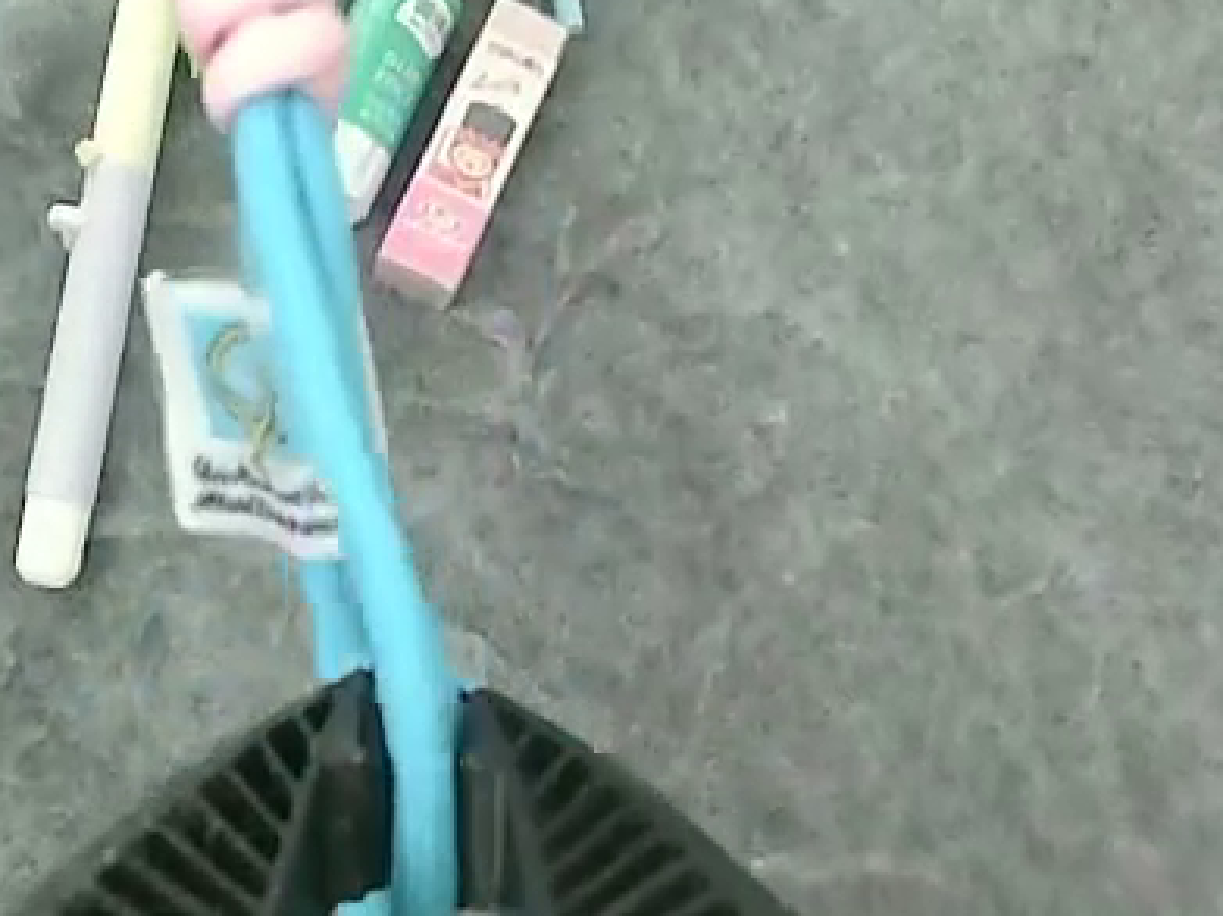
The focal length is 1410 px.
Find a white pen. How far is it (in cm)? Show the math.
Position in the image: (95, 223)
Edge pixels: (62, 236), (139, 250)
Size in the image = sqrt((139 - 62)**2 + (250 - 236)**2) = 78 px
Actual size ~ 1.5 cm
Depth = focal length * actual size / size in the image = 1410 * 1.5 / 78 = 27.1 cm
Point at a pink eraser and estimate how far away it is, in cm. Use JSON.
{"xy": [470, 145], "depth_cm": 27.1}
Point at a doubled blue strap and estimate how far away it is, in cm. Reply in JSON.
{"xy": [308, 317], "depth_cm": 13.4}
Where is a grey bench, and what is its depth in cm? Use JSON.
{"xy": [1052, 382], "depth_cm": 29.8}
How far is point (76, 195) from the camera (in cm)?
26.9
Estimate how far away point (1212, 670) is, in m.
0.294
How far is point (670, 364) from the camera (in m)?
0.284
